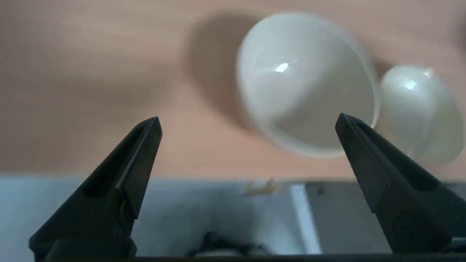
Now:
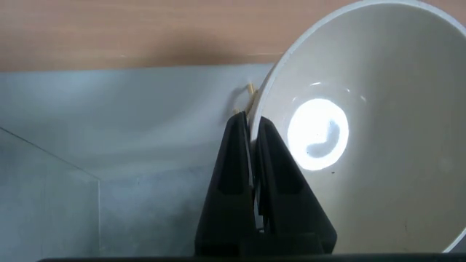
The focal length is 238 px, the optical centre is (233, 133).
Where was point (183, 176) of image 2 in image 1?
[179, 194]
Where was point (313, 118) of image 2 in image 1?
out of view
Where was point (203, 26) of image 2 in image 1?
[226, 143]
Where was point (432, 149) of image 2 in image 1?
out of view
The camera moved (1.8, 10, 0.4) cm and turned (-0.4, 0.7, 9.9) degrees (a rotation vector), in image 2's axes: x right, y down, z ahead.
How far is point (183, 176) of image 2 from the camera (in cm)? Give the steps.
Same point in image 1: (179, 194)
Lens distortion: small
Without the rotation = (179, 194) rotated by (0.4, -0.7, -9.9) degrees = (187, 201)
Shift in y = 201 - 176 = 25 px
Pixels from centre = 201 - 133 = 68 px
Depth = (focal length · move down - pixels from centre · move ahead) / shift = (238 · 10 - 68 · 0.4) / 25 = (2380 - 27.2) / 25 = 2352.8 / 25 = 94.1 cm
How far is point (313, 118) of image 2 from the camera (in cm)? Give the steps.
Same point in image 1: out of view, so can't triangulate
Depth by eye ≈ 16.1 cm
